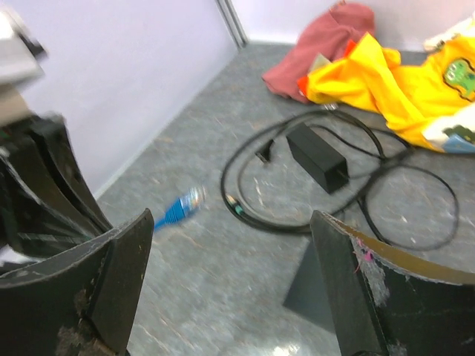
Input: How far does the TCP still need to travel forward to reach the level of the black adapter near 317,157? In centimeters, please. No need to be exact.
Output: The black adapter near 317,157 is 21 cm ahead.
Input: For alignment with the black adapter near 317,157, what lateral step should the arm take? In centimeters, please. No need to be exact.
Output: Close to 12 cm right.
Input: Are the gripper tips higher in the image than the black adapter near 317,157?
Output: No.
